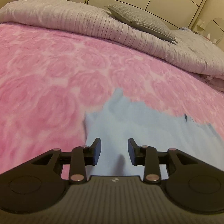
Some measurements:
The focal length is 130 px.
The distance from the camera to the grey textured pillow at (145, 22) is 54 cm.
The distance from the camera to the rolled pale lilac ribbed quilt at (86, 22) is 47 cm.
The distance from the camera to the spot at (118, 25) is 50 cm.
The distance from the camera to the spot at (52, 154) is 8 cm.
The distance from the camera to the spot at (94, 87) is 31 cm.
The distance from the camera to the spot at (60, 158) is 8 cm.
